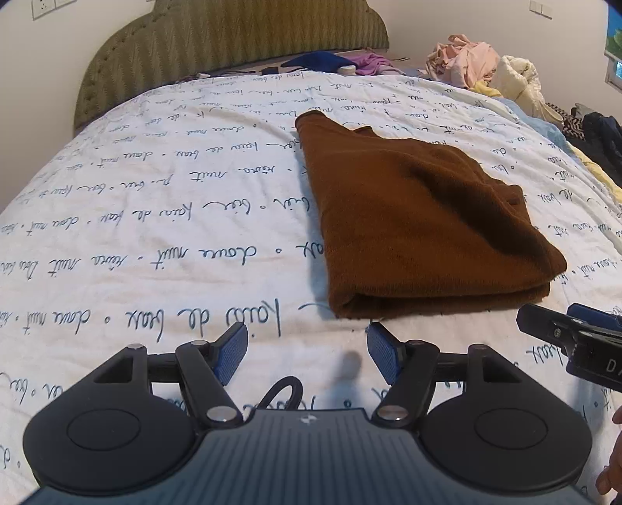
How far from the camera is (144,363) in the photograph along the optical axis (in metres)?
0.078

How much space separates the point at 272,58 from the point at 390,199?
4.458ft

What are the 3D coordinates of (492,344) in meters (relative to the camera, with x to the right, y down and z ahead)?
(0.135, 0.063, 0.176)

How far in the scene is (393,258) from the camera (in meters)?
0.188

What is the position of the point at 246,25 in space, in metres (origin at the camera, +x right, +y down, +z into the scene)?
(-0.272, -1.028, 0.954)

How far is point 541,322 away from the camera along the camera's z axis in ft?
0.402

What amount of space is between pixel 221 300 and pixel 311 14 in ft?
5.375

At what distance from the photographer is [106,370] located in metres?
0.072

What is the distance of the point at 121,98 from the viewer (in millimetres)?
773

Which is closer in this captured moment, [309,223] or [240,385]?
[240,385]

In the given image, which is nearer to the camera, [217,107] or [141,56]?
[217,107]

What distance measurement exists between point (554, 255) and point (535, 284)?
0.101ft

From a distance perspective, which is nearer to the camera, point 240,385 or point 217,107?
point 240,385

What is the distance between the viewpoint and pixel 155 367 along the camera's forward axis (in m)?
0.080

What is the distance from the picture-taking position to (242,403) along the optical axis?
155 mm

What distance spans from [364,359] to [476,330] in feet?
0.294

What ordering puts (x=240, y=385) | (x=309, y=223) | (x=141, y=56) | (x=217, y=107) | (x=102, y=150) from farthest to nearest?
1. (x=141, y=56)
2. (x=217, y=107)
3. (x=102, y=150)
4. (x=309, y=223)
5. (x=240, y=385)

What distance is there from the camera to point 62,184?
30.2 centimetres

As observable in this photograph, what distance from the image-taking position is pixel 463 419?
0.054 m

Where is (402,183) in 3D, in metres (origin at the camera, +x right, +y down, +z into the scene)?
(0.087, -0.069, 0.251)

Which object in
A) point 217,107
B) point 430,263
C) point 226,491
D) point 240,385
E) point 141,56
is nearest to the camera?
point 226,491

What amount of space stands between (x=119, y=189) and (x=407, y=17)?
7.687 ft

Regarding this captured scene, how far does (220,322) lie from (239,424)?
13.7 cm
